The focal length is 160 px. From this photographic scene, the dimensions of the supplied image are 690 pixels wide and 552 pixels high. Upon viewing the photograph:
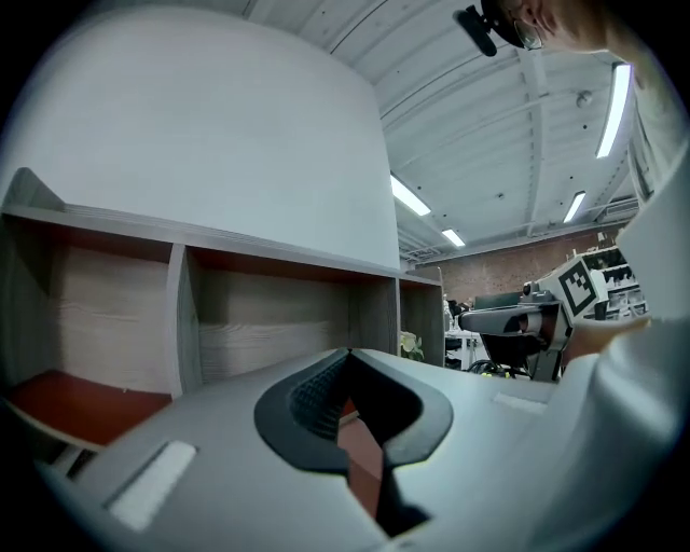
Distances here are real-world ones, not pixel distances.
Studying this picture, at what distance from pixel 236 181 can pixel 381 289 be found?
0.351 m

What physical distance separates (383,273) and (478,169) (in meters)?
2.652

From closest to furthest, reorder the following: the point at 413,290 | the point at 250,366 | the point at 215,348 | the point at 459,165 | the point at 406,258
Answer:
the point at 215,348, the point at 250,366, the point at 413,290, the point at 459,165, the point at 406,258

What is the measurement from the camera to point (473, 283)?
12.335 ft

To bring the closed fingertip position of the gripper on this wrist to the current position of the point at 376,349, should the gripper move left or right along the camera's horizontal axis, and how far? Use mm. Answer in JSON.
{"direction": "right", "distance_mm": 51}

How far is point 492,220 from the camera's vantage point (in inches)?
110.47

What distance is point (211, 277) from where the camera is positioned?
0.212 m

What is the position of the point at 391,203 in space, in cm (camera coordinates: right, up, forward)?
(17.7, 27.7, 59.8)

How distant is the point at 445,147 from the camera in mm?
1441

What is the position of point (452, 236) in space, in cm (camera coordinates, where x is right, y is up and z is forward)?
(236.1, 83.0, 323.2)

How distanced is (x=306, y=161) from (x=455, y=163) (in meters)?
2.296

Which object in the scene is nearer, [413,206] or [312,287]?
[312,287]

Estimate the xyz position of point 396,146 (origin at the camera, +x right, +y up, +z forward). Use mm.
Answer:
(564, 1460, 1539)

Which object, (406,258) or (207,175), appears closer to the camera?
(207,175)

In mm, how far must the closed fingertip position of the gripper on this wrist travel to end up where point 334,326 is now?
246

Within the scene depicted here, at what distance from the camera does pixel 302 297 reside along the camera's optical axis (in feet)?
1.011

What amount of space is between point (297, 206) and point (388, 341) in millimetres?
332

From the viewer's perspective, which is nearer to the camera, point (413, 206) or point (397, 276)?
point (397, 276)

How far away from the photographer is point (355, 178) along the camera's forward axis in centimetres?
47.6

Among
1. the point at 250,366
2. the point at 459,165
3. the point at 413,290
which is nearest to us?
the point at 250,366

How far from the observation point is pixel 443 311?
434mm

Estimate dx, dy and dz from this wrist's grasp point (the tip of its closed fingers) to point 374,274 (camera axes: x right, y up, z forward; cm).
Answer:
(3.5, 5.2, 14.0)

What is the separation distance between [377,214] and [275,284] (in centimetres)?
40.1

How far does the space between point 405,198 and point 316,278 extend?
198.2cm

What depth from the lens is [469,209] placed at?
2.579 m

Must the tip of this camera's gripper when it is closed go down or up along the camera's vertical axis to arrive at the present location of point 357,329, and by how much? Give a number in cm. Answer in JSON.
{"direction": "down", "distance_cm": 7.0}

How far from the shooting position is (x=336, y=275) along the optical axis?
258 mm
